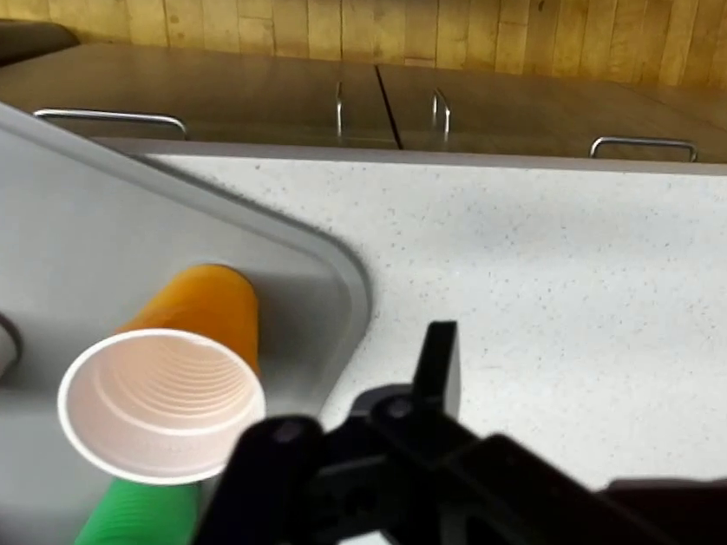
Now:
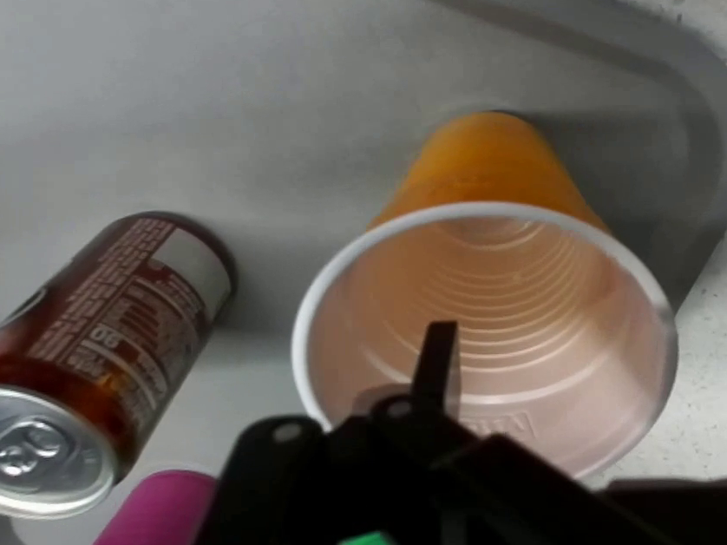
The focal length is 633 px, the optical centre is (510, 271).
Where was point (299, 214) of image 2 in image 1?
[78, 313]
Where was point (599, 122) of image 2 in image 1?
[283, 277]
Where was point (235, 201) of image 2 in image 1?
[31, 301]
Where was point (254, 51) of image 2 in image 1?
[63, 216]
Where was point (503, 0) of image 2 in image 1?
[223, 210]
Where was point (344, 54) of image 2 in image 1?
[123, 224]
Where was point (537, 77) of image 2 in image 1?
[245, 249]
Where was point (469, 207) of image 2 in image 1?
[157, 332]
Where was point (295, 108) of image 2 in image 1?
[85, 250]
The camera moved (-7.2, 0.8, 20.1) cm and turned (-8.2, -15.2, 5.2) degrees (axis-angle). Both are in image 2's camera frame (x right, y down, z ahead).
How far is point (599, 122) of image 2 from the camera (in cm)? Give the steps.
Same point in image 1: (283, 277)
Lens distortion: small
Corrected for the turn = (283, 277) rotated by (8.2, 15.2, -5.2) degrees = (456, 200)
Shift in x = 456 - 599 = -143 px
Pixels from centre = 456 - 510 = -54 px
Depth = (focal length * move right - pixels from centre * move ahead) / shift = (633 * (-7.2) - (-54) * 20.1) / (-143) = (-4557.6 - (-1085.4)) / (-143) = -3472.2 / (-143) = 24.3 cm
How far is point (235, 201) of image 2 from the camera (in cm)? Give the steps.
Same point in image 1: (31, 301)
Lens distortion: small
Corrected for the turn = (31, 301) rotated by (8.2, 15.2, -5.2) degrees = (256, 242)
Shift in y = 242 - 201 = 41 px
Pixels from centre = 242 - 271 = -29 px
Depth = (focal length * move down - pixels from centre * move ahead) / shift = (633 * 0.8 - (-29) * 20.1) / 41 = (506.4 - (-582.9)) / 41 = 1089.3 / 41 = 26.6 cm
